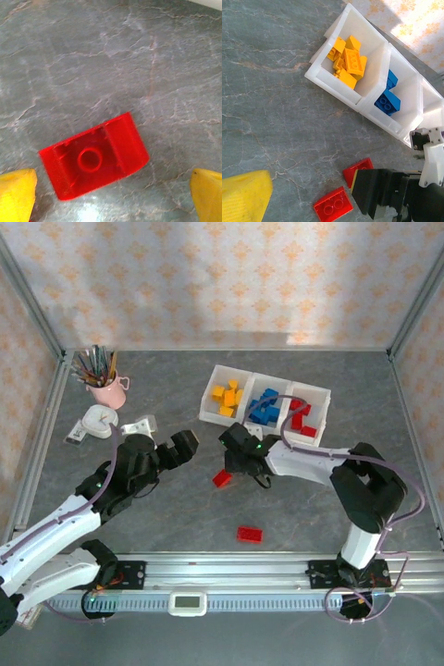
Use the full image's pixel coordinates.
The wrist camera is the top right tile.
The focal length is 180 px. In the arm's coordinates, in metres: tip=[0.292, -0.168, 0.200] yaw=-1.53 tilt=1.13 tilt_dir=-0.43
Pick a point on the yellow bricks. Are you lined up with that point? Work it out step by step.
Yellow bricks: pixel (347, 62)
Where the gripper would land, going straight down: (254, 194)
Gap right in the picture ≈ 0.101 m
Gap up in the picture ≈ 0.238 m
Picture right, in the arm's axes = (cos(yaw), sin(yaw)) = (cos(-1.53), sin(-1.53)) = (0.041, -0.999)
Picture up, in the arm's axes = (-sin(yaw), cos(yaw)) = (0.999, 0.041)
Move = gap right × picture right + gap up × picture up = 0.101 × (0.041, -0.999) + 0.238 × (0.999, 0.041) = (0.242, -0.091) m
Goal = tip + move = (0.292, -0.168) + (0.242, -0.091) = (0.534, -0.259) m
Length of the move = √(0.242² + (-0.091)²) = 0.259 m
Lined up (within 0.02 m)? 0.259 ≥ 0.02, so no
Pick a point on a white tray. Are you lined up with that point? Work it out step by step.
White tray: pixel (331, 85)
Where the gripper would land, going straight down: (254, 194)
Gap right in the picture ≈ 0.071 m
Gap up in the picture ≈ 0.171 m
Picture right, in the arm's axes = (cos(yaw), sin(yaw)) = (cos(-1.53), sin(-1.53)) = (0.041, -0.999)
Picture up, in the arm's axes = (-sin(yaw), cos(yaw)) = (0.999, 0.041)
Move = gap right × picture right + gap up × picture up = 0.071 × (0.041, -0.999) + 0.171 × (0.999, 0.041) = (0.174, -0.064) m
Goal = tip + move = (0.292, -0.168) + (0.174, -0.064) = (0.466, -0.232) m
Length of the move = √(0.174² + (-0.064)²) = 0.185 m
Lined up (within 0.02 m)? 0.185 ≥ 0.02, so no
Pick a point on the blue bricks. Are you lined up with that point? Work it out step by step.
Blue bricks: pixel (388, 102)
Where the gripper would land, going straight down: (254, 194)
Gap right in the picture ≈ 0.195 m
Gap up in the picture ≈ 0.177 m
Picture right, in the arm's axes = (cos(yaw), sin(yaw)) = (cos(-1.53), sin(-1.53)) = (0.041, -0.999)
Picture up, in the arm's axes = (-sin(yaw), cos(yaw)) = (0.999, 0.041)
Move = gap right × picture right + gap up × picture up = 0.195 × (0.041, -0.999) + 0.177 × (0.999, 0.041) = (0.185, -0.188) m
Goal = tip + move = (0.292, -0.168) + (0.185, -0.188) = (0.477, -0.356) m
Length of the move = √(0.185² + (-0.188)²) = 0.264 m
Lined up (within 0.02 m)? 0.264 ≥ 0.02, so no
